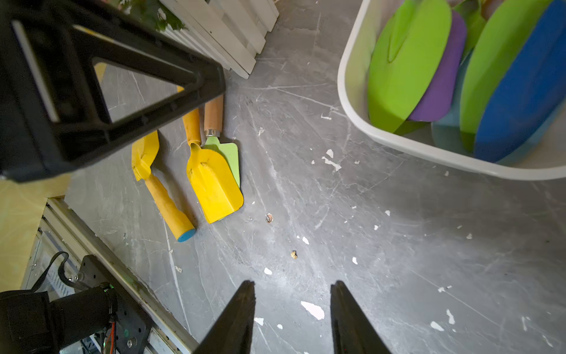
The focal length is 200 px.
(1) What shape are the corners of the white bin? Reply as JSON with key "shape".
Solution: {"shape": "rounded"}
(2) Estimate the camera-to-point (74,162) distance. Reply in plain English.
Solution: Roughly 7.4 cm.
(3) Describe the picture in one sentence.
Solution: A robot gripper's view of a scuffed grey surface with small garden hand tools on the left and a white bin of colourful plastic items at the top right.
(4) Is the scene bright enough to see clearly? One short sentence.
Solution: Yes, the light is good enough to see the surface and objects clearly.
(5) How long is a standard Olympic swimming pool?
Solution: 50 metres
